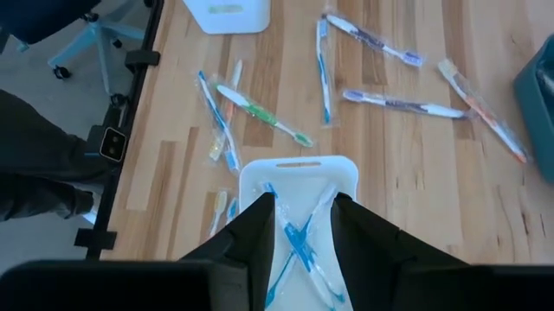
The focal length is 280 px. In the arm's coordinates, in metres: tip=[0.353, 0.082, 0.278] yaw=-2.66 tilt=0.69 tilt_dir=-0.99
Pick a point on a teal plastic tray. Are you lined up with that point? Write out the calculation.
Teal plastic tray: at (535, 99)
Spot straight below the gripper: (301, 237)
Gap right in the image ~ 0.314 m
Gap up in the image ~ 0.173 m
Image right, in the arm's axes = (cos(yaw), sin(yaw)) = (cos(-2.66), sin(-2.66)) = (-0.886, -0.463)
Image up, in the arm's axes = (-sin(yaw), cos(yaw)) = (0.463, -0.886)
Move = gap right * image right + gap up * image up = 0.314 * (-0.886, -0.463) + 0.173 * (0.463, -0.886) = (-0.198, -0.299) m
New position = tip + move = (0.353, 0.082) + (-0.198, -0.299) = (0.155, -0.217) m
Length of the move = sqrt((-0.198)**2 + (-0.299)**2) = 0.359 m
Lined up (within 0.02 m)? 0.359 >= 0.02, so no
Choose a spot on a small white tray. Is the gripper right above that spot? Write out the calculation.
Small white tray: at (299, 176)
Spot straight below the gripper: (301, 237)
Gap right in the image ~ -0.001 m
Gap up in the image ~ 0.080 m
Image right, in the arm's axes = (cos(yaw), sin(yaw)) = (cos(-2.66), sin(-2.66)) = (-0.886, -0.463)
Image up, in the arm's axes = (-sin(yaw), cos(yaw)) = (0.463, -0.886)
Move = gap right * image right + gap up * image up = -0.001 * (-0.886, -0.463) + 0.080 * (0.463, -0.886) = (0.038, -0.070) m
New position = tip + move = (0.353, 0.082) + (0.038, -0.070) = (0.391, 0.012) m
Length of the move = sqrt(0.038**2 + (-0.070)**2) = 0.080 m
Lined up (within 0.02 m)? 0.080 >= 0.02, so no
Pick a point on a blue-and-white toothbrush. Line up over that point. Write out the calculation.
Blue-and-white toothbrush: at (231, 155)
Spot straight below the gripper: (301, 237)
Gap right in the image ~ -0.099 m
Gap up in the image ~ 0.115 m
Image right, in the arm's axes = (cos(yaw), sin(yaw)) = (cos(-2.66), sin(-2.66)) = (-0.886, -0.463)
Image up, in the arm's axes = (-sin(yaw), cos(yaw)) = (0.463, -0.886)
Move = gap right * image right + gap up * image up = -0.099 * (-0.886, -0.463) + 0.115 * (0.463, -0.886) = (0.141, -0.056) m
New position = tip + move = (0.353, 0.082) + (0.141, -0.056) = (0.494, 0.026) m
Length of the move = sqrt(0.141**2 + (-0.056)**2) = 0.152 m
Lined up to begin with (within 0.02 m)? 0.152 >= 0.02, so no
